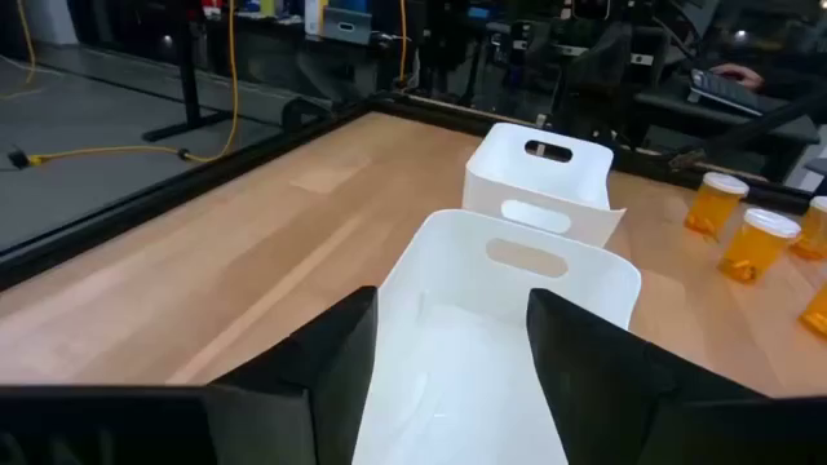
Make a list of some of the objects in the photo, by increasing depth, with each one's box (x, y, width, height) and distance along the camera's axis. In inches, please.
white plastic bin: [353, 211, 288, 254], 10.5 in
white plastic bin: [463, 123, 162, 124], 19.9 in
computer keyboard: [689, 70, 75, 46], 41.2 in

